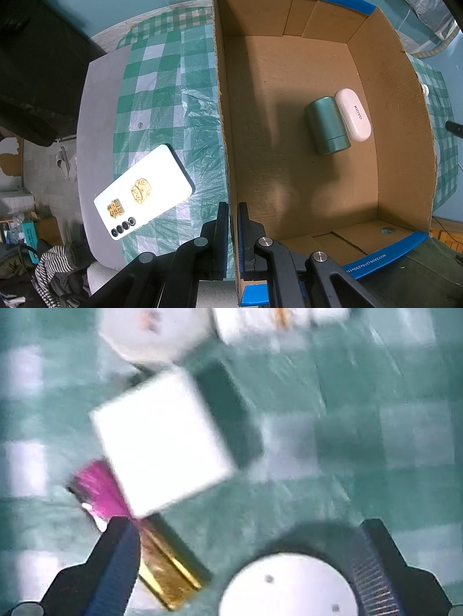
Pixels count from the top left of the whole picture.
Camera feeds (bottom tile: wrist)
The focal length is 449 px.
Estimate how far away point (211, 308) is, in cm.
19.6
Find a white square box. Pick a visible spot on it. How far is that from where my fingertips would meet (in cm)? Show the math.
Where the fingertips would meet: at (248, 539), depth ~ 12.9 cm
White square box: at (166, 444), depth ~ 18.3 cm
Ahead = object depth - fingertip depth = 18.3 - 12.9 = 5.4 cm
Right of the fingertips ~ -3.3 cm
Down from the fingertips ~ -2.5 cm
Distance = sqrt(ahead**2 + right**2 + down**2) = sqrt(5.4**2 + (-3.3)**2 + (-2.5)**2) = 6.8 cm
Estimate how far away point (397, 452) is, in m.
0.200
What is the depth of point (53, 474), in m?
0.213
